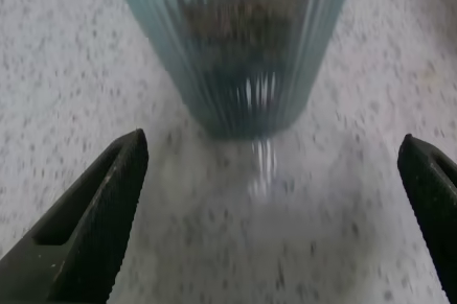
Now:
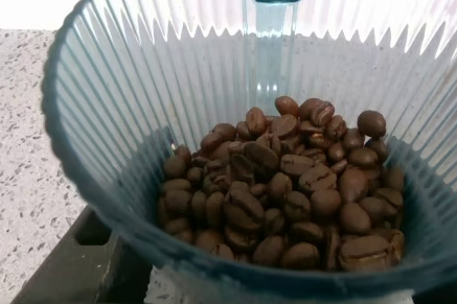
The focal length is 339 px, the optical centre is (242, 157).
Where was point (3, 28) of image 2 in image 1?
out of view
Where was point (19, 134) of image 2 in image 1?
[34, 15]
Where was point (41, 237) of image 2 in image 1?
[76, 88]
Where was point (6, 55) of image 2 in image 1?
out of view
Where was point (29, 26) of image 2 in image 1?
out of view
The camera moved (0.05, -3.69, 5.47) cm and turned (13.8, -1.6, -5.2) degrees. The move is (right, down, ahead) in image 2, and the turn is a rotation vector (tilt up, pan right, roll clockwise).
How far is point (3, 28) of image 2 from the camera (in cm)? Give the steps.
In image 1: out of view, so can't triangulate
Depth by eye: about 24.6 cm
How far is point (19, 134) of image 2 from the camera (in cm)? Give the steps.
In image 1: (34, 15)
Lens distortion: small
Without the rotation = (34, 15) rotated by (-13.8, 1.6, 5.2) degrees = (70, 89)
Disparity in x = 70 - 19 = 51 px
Pixels from centre = 70 - 242 = -172 px
Depth = (focal length * move right - pixels from centre * move ahead) / disparity = (339 * 0.05 - (-172) * 5.47) / 51 = (16.95 - (-940.84)) / 51 = 957.79 / 51 = 18.8 cm
